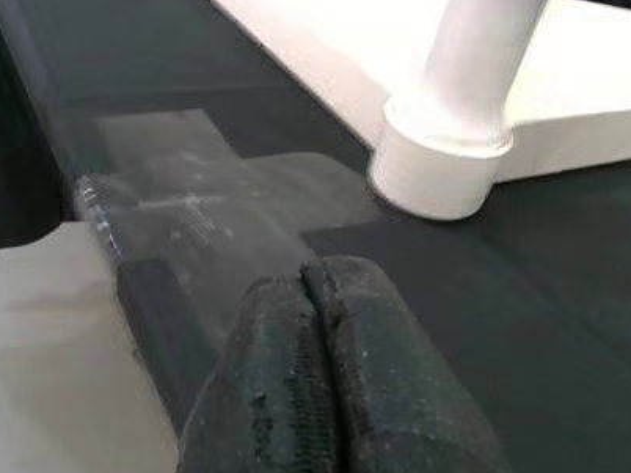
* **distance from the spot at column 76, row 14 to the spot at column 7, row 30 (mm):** 47
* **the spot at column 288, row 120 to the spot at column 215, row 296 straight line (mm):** 137
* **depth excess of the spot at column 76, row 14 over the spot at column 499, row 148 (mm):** 115
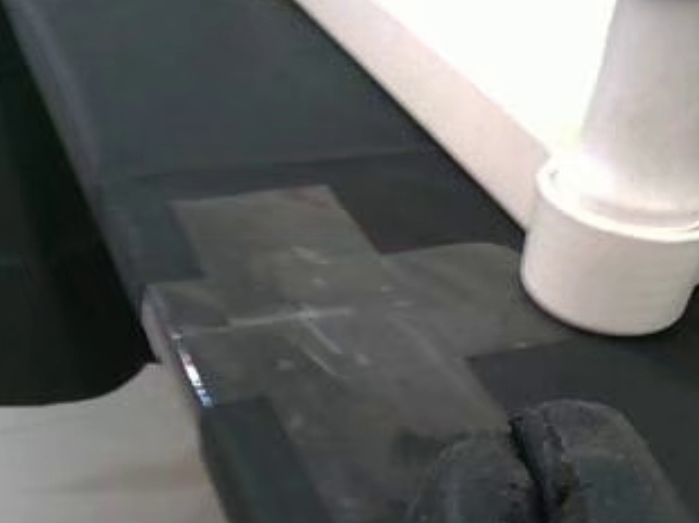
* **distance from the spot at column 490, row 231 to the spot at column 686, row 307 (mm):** 70
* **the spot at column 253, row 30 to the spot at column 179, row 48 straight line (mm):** 45
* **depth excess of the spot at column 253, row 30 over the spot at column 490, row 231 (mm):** 144
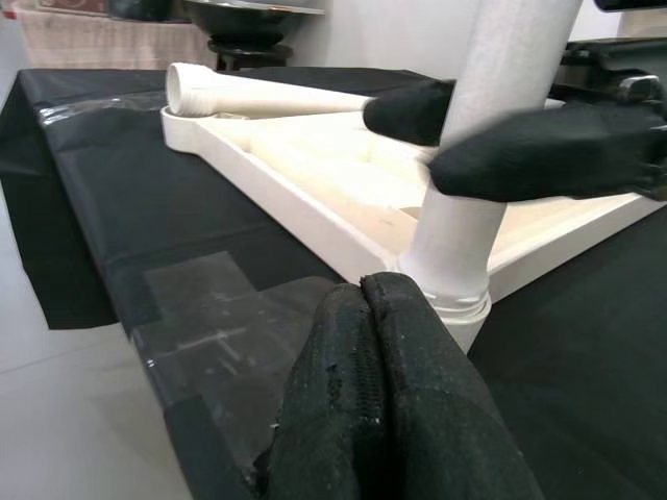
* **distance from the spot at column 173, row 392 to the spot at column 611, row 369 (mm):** 240
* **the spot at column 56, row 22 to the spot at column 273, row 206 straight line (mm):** 1302
